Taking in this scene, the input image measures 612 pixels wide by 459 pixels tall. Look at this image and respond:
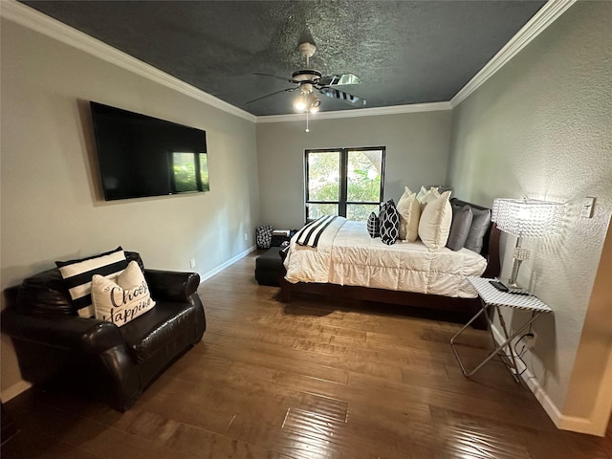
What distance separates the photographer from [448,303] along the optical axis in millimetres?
2516

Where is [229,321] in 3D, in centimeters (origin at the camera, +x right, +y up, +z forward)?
(-80, -97, 262)

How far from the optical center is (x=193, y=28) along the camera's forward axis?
76.2 inches

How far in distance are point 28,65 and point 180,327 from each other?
2.13 meters

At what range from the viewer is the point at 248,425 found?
1.52m

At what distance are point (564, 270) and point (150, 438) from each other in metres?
2.67

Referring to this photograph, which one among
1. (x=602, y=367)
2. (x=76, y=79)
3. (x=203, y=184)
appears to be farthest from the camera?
(x=203, y=184)

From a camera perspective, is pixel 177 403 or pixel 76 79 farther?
pixel 76 79

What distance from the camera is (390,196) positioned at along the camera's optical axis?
4.66 meters

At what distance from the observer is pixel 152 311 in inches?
76.5

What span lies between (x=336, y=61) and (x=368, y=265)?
6.94 ft

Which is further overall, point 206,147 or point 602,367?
point 206,147

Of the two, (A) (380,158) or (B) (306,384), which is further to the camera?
(A) (380,158)

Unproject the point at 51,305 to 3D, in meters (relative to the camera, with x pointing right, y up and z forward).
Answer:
(-1.66, -0.50, 1.62)

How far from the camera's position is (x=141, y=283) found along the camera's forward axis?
74.9 inches

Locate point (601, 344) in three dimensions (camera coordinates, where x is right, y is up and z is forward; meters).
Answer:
(1.62, -0.63, 1.36)

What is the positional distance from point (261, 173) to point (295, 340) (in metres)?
3.75

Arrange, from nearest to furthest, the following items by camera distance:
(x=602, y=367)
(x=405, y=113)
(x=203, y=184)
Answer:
(x=602, y=367) < (x=203, y=184) < (x=405, y=113)

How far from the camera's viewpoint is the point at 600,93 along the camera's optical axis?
4.42 ft

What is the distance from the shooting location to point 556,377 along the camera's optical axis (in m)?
1.54

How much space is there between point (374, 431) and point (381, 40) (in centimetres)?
292

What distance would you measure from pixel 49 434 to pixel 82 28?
9.19ft

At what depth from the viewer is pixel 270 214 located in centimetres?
538
